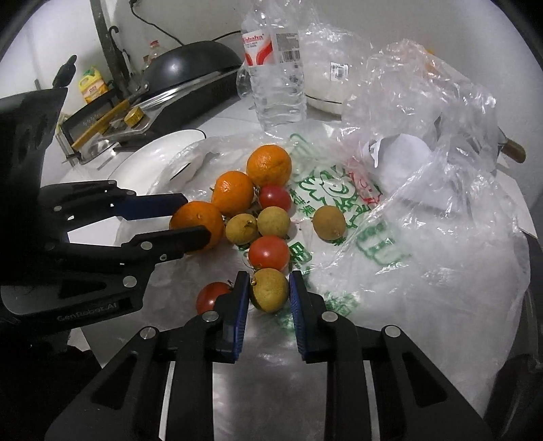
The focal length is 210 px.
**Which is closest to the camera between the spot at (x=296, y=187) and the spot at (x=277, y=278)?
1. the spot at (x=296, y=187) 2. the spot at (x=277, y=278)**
2

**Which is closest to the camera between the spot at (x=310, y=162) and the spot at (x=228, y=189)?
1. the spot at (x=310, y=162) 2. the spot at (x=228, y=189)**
2

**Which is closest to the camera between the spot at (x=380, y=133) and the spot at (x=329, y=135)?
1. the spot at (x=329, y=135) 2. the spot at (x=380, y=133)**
2

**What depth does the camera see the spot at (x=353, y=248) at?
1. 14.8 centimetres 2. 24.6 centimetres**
1

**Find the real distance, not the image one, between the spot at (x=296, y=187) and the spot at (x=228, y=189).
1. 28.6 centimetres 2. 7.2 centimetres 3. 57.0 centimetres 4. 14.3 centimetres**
2

